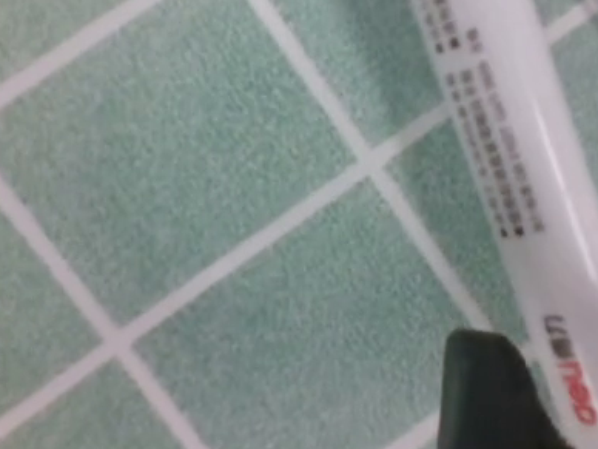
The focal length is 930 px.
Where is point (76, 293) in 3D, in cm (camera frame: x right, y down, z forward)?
(-3.0, 0.9, 12.7)

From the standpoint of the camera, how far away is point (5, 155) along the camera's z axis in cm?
12.5

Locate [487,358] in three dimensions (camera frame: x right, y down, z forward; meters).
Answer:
(0.021, 0.015, 0.106)

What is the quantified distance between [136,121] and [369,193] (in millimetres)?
34

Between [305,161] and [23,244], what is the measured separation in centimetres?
4.0

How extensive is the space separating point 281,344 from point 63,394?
3.0 cm

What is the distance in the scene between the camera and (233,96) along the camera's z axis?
0.127 metres

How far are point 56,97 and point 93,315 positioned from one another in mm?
30

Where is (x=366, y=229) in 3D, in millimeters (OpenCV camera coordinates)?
(9, 1, 131)

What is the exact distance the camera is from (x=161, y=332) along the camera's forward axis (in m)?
0.128

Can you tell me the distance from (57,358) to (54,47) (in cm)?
4.2

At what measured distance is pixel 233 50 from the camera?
0.416ft

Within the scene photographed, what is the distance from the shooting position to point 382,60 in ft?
0.425

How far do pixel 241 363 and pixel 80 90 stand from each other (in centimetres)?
4.3

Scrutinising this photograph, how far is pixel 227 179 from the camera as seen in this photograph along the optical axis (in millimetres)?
128

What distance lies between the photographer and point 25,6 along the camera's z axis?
0.124m

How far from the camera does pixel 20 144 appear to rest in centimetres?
12.5

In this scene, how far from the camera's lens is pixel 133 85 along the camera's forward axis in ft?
0.412
